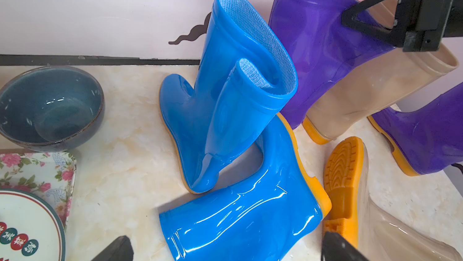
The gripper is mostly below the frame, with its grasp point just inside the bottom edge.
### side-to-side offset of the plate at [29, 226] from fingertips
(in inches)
left 10

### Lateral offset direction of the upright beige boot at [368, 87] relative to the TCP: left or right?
right

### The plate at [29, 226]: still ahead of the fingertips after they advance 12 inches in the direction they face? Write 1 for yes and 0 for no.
0

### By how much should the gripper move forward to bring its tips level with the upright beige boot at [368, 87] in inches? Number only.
11

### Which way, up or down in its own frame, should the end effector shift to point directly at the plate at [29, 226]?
down

